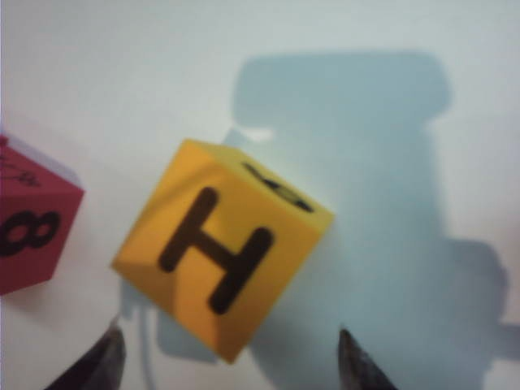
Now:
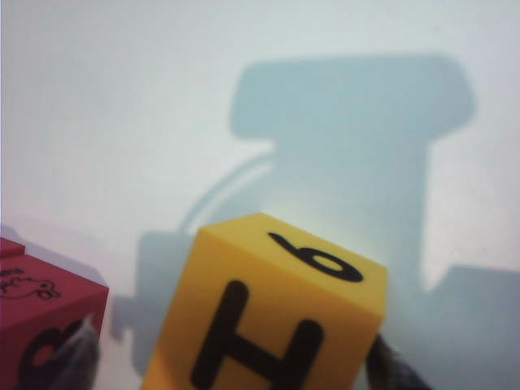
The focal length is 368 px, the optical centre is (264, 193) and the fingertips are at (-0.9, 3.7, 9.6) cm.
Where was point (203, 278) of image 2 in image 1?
[183, 178]
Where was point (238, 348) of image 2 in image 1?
[202, 241]
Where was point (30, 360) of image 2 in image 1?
[5, 234]
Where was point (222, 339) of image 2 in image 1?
[190, 233]
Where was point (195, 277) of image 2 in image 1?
[176, 176]
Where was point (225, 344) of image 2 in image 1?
[192, 237]
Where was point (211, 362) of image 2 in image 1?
[177, 251]
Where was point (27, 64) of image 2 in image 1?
out of view
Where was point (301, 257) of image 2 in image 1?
[268, 182]
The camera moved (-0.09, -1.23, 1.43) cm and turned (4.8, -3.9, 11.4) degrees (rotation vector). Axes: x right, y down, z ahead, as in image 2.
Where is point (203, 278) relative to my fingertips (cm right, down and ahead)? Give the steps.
Same point in image 1: (183, 178)
Lens distortion: small
With the camera's turn undone = (183, 178) rotated by (-4.8, 3.9, -11.4) degrees = (210, 222)
Parallax in y = 222 - 278 = -56 px
Pixels from centre = 222 - 193 = 29 px
Depth = (focal length * move down - pixels from centre * move ahead) / parallax = (368 * (-1.23) - 29 * 1.43) / (-56) = (-452.64 - 41.47) / (-56) = -494.11 / (-56) = 8.8 cm
Right of the camera = (x - centre x) * depth / focal length = (203 - 264) * 8.8 / 368 = -1.5 cm
Down from the camera = (y - centre y) * depth / focal length = (278 - 193) * 8.8 / 368 = 2.0 cm
From the fingertips = (right, down, depth) - fingertips = (-1.5, 2.0, 8.8) - (-0.9, 3.7, 9.6) = (-0.6, -1.7, -0.8) cm
Between the fingers? no
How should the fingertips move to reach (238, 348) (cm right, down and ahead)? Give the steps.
Same point in image 1: (202, 241)
Lens distortion: small
With the camera's turn undone = (202, 241) rotated by (-4.8, 3.9, -11.4) degrees = (240, 281)
Parallax in y = 281 - 348 = -67 px
Pixels from centre = 281 - 193 = 88 px
Depth = (focal length * move down - pixels from centre * move ahead) / parallax = (368 * (-1.23) - 88 * 1.43) / (-67) = (-452.64 - 125.84) / (-67) = -578.48 / (-67) = 8.6 cm
Right of the camera = (x - centre x) * depth / focal length = (238 - 264) * 8.6 / 368 = -0.6 cm
Down from the camera = (y - centre y) * depth / focal length = (348 - 193) * 8.6 / 368 = 3.6 cm
From the fingertips = (right, down, depth) - fingertips = (-0.6, 3.6, 8.6) - (-0.9, 3.7, 9.6) = (0.3, -0.1, -1.0) cm
Between the fingers? yes
